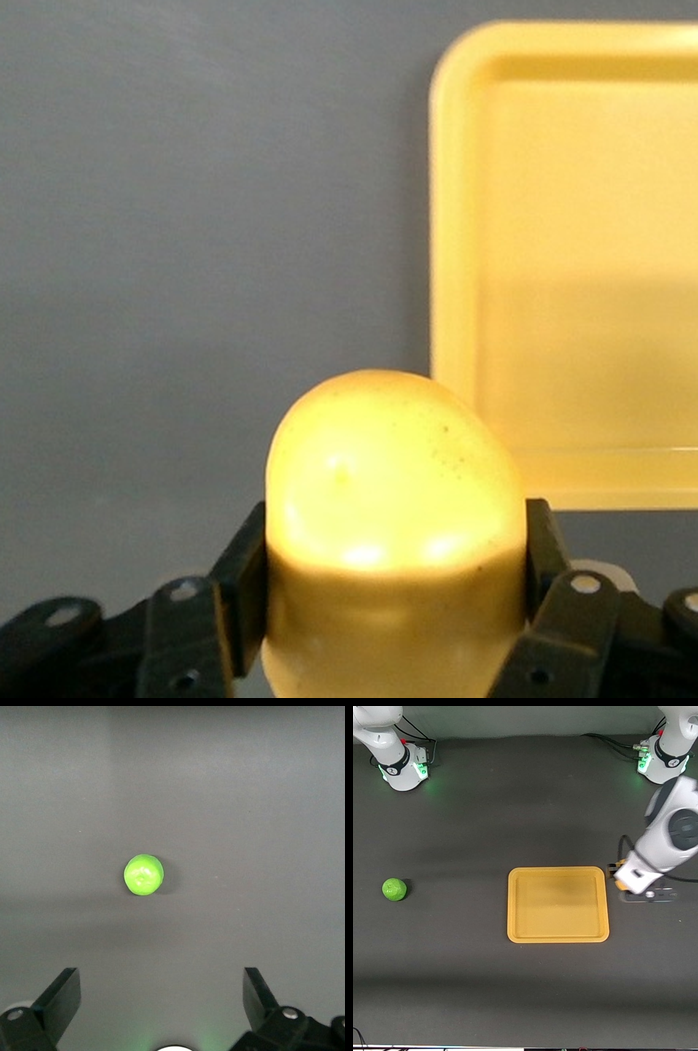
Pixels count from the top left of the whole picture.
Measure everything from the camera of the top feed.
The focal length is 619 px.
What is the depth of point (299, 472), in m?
0.14
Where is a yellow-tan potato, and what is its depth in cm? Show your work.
Position in the image: (389, 516)
Endpoints: (267, 532), (526, 537)
Apparent size = sqrt((526 - 267)**2 + (537 - 532)**2) = 259 px
True size ~ 5.9 cm
Depth = focal length * true size / apparent size = 619 * 5.9 / 259 = 14.1 cm
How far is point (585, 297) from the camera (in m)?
0.36
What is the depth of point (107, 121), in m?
0.33
